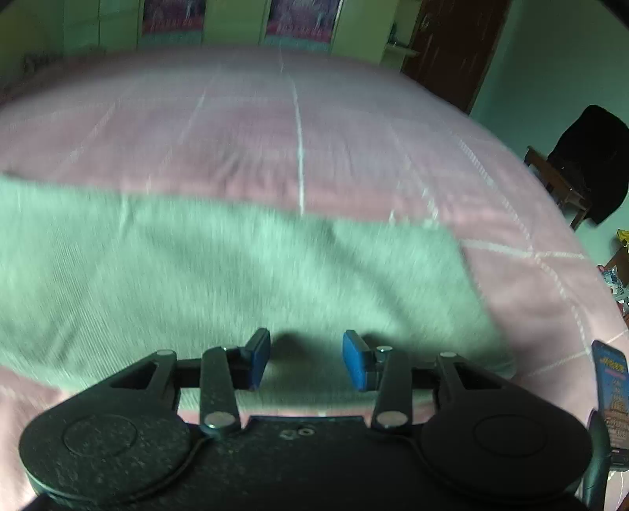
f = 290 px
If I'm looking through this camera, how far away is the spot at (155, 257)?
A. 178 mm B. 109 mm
A
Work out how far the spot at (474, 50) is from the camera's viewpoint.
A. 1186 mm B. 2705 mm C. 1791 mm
C
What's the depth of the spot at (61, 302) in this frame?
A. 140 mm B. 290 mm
A
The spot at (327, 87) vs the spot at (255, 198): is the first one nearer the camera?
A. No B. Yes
A
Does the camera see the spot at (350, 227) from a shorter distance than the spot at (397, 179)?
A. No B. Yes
B
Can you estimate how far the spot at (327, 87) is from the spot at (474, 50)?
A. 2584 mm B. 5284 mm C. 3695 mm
A
